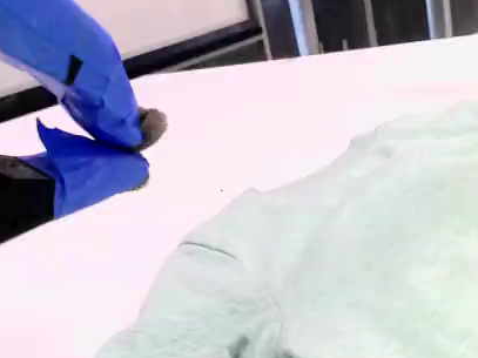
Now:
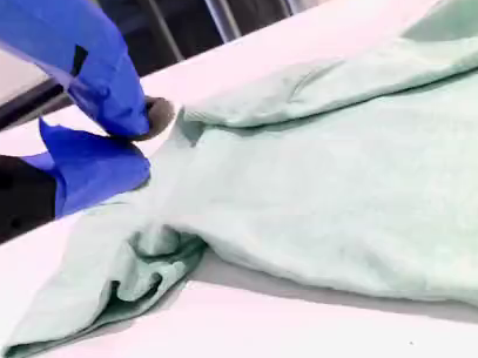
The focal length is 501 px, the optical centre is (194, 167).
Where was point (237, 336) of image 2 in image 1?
out of view
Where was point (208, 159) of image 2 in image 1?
[390, 193]
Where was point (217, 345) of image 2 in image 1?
out of view
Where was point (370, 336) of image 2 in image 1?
out of view
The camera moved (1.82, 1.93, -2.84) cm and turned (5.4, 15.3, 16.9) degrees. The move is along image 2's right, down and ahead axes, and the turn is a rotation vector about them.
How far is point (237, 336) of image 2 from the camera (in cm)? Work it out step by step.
Same point in image 1: out of view, so can't triangulate
Estimated depth ~ 12.6 cm
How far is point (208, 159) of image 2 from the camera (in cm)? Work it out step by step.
Same point in image 1: (390, 193)
Lens distortion: small
With the camera's turn undone = (390, 193) rotated by (-5.4, -15.3, -16.9) degrees = (255, 201)
Shift in x = 255 - 208 = 47 px
Pixels from centre = 255 - 194 = 61 px
Depth = (focal length * move right - pixels from centre * move ahead) / shift = (501 * 1.82 - 61 * (-2.84)) / 47 = (911.82 - (-173.24)) / 47 = 1085.06 / 47 = 23.1 cm
